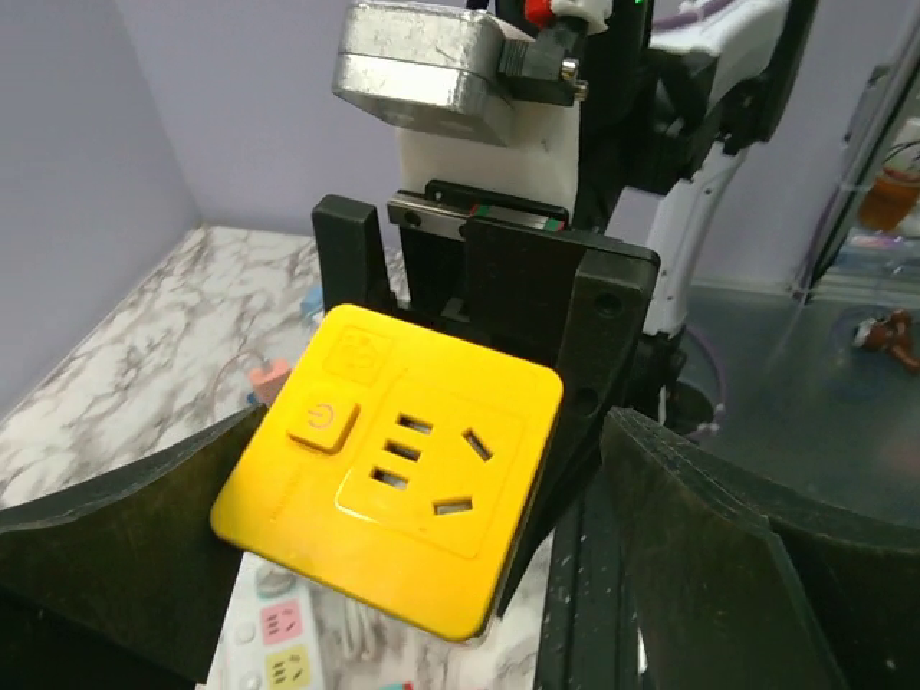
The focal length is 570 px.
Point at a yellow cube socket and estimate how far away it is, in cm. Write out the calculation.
Location: (381, 482)
Opposite edges: (338, 589), (447, 337)
Apparent size = √((447 - 338)² + (589 - 337)²) = 275 px
Real size ≈ 5.6 cm
Depth = focal length · real size / apparent size = 570 · 5.6 / 275 = 11.6 cm
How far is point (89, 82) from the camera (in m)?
0.780
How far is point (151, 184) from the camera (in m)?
0.925
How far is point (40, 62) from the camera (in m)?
0.709
